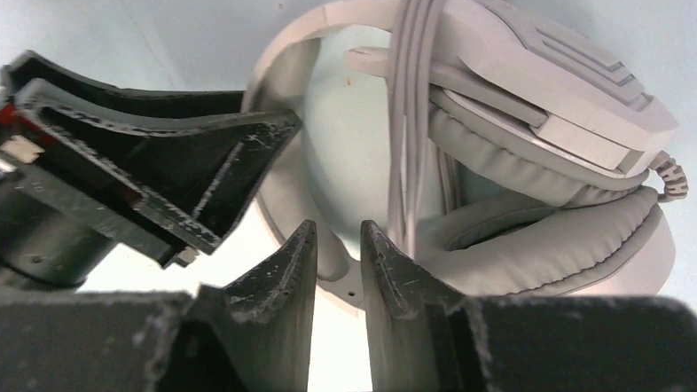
Pulling the white headset toward the side edge of the photo it's farthest from: right or left? Return JSON.
Answer:
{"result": "left"}
To close the horizontal gap between the white headset and the gripper by moving only the gripper, should it be shifted right or left? Return JSON.
Answer:
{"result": "right"}
